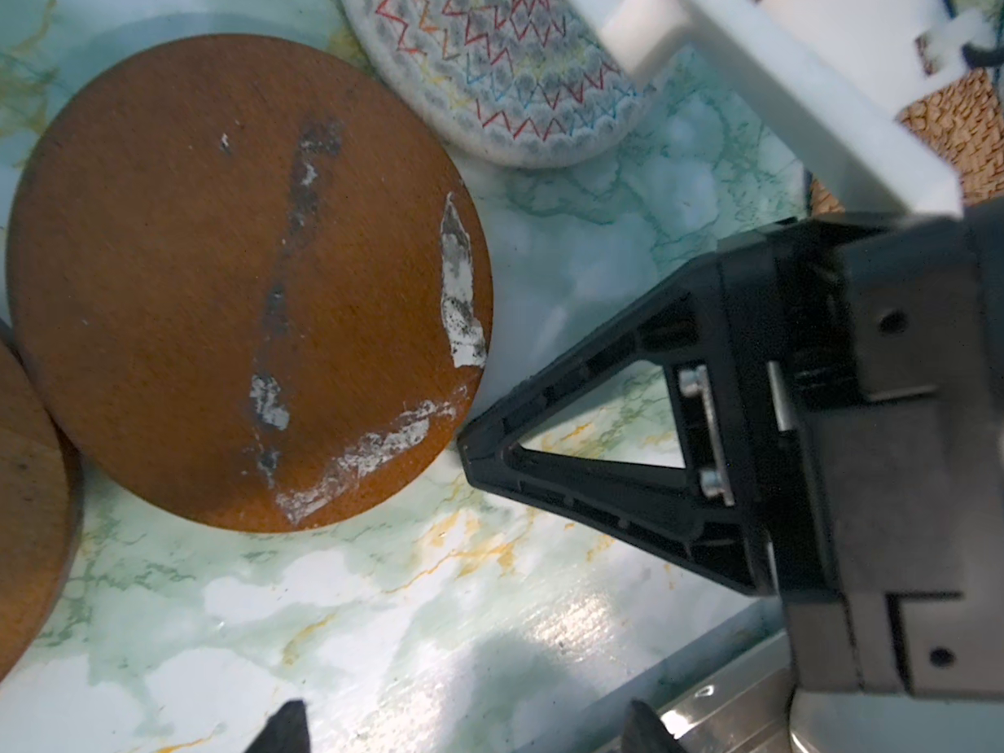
Prompt: How wide is the scuffed disc where the fingers would close on it?
Response: 0.108m.

Prompt: how far is it the scuffed disc at (247, 286) to the rattan at (959, 131)
Response: 0.271m.

Prompt: what is distance of the scuffed disc to the camera
Response: 0.129m.

